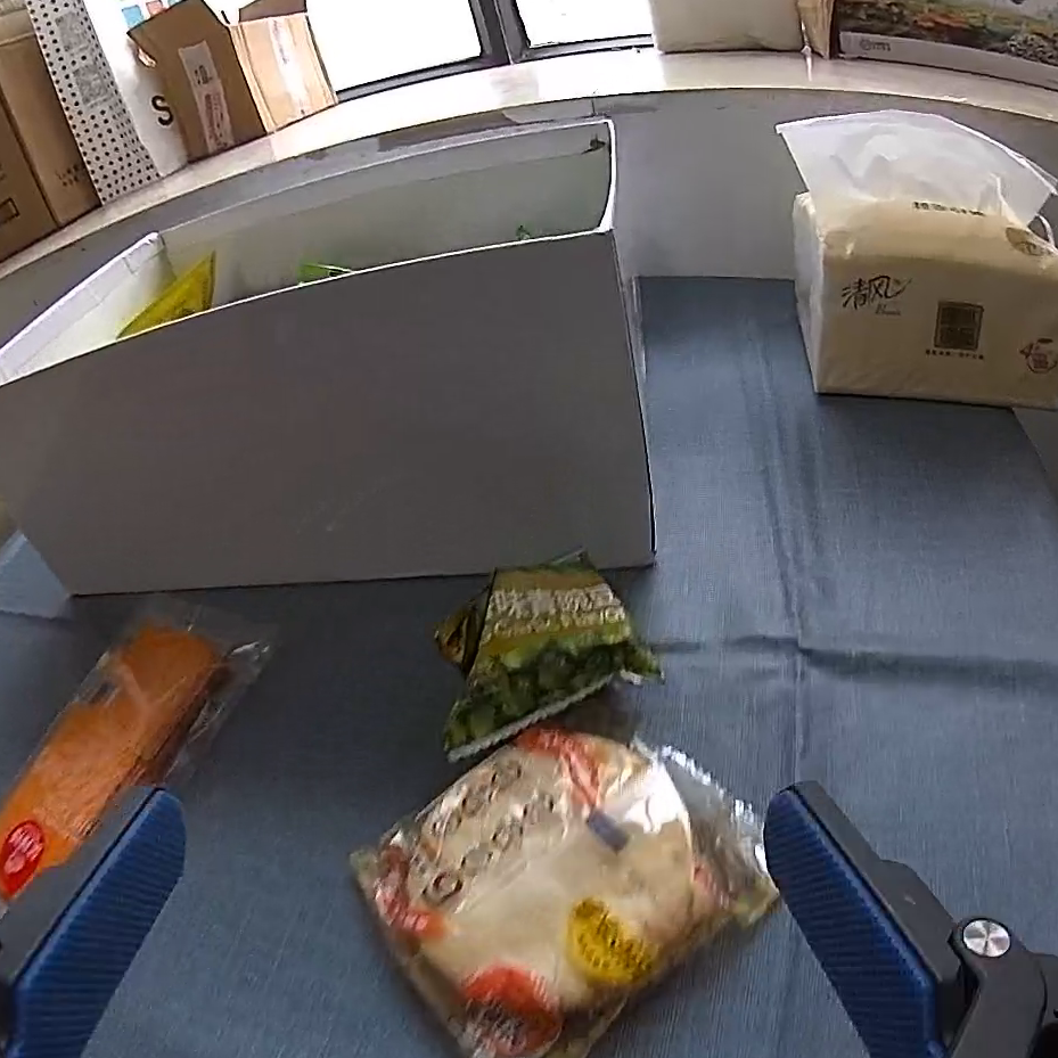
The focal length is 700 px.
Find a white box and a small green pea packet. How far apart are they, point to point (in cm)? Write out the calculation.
White box: pixel (437, 406), depth ≈ 20.4 cm
Small green pea packet: pixel (546, 637), depth ≈ 18.5 cm
Offset in the image plane ≈ 7.4 cm
Depth offset = 20.4 - 18.5 = 1.9 cm
Total distance = √(offset in the image plane² + depth offset²) = √(7.4² + 1.9²) = 7.6 cm
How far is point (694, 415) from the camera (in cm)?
29.5
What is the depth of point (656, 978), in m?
0.14
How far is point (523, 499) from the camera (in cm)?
22.6
